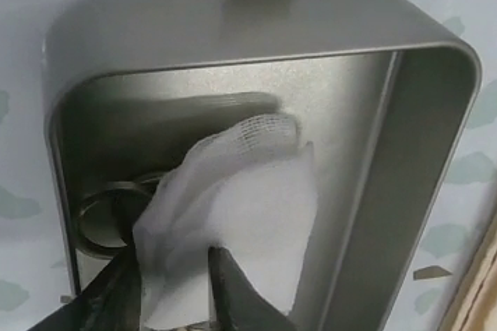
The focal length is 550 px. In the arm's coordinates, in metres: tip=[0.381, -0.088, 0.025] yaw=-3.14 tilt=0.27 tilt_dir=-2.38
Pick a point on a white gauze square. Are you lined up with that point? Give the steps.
White gauze square: pixel (232, 194)
Spot straight below the gripper: (175, 254)
Offset right in the image: about 0.012 m
Offset up in the image: about 0.025 m
Image right, in the arm's axes = (cos(yaw), sin(yaw)) = (cos(-3.14), sin(-3.14)) = (-1.000, -0.002)
Image up, in the arm's axes = (-sin(yaw), cos(yaw)) = (0.002, -1.000)
Move = offset right * image right + offset up * image up = 0.012 * (-1.000, -0.002) + 0.025 * (0.002, -1.000) = (-0.012, -0.025) m
New position = tip + move = (0.381, -0.088) + (-0.012, -0.025) = (0.369, -0.113) m
Distance to move = sqrt((-0.012)^2 + (-0.025)^2) = 0.028 m
Lined up (within 0.02 m)? 0.028 >= 0.02, so no
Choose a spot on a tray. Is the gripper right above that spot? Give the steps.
Tray: pixel (427, 117)
Spot straight below the gripper: (175, 254)
Offset right in the image: about 0.059 m
Offset up in the image: about 0.042 m
Image right, in the arm's axes = (cos(yaw), sin(yaw)) = (cos(-3.14), sin(-3.14)) = (-1.000, -0.002)
Image up, in the arm's axes = (-sin(yaw), cos(yaw)) = (0.002, -1.000)
Move = offset right * image right + offset up * image up = 0.059 * (-1.000, -0.002) + 0.042 * (0.002, -1.000) = (-0.059, -0.042) m
New position = tip + move = (0.381, -0.088) + (-0.059, -0.042) = (0.322, -0.130) m
Distance to move = sqrt((-0.059)^2 + (-0.042)^2) = 0.072 m
Lined up (within 0.02 m)? 0.072 >= 0.02, so no
